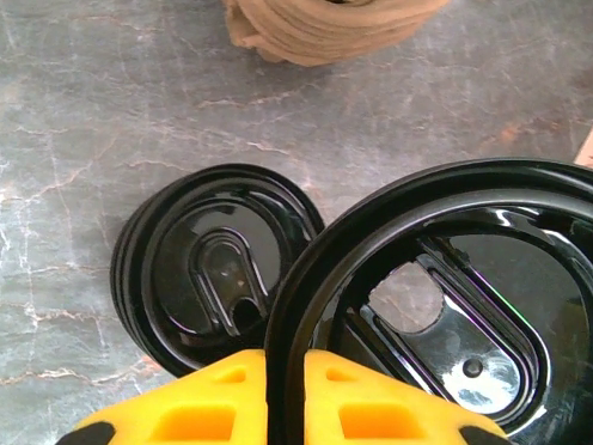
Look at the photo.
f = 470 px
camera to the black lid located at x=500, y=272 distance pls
108 millimeters or so.

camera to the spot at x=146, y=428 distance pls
65 millimeters or so.

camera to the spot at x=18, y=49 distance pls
215 millimeters or so.

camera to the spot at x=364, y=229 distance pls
86 millimeters or so.

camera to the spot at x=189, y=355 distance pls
182 millimeters or so.

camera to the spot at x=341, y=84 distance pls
279 millimeters or so.

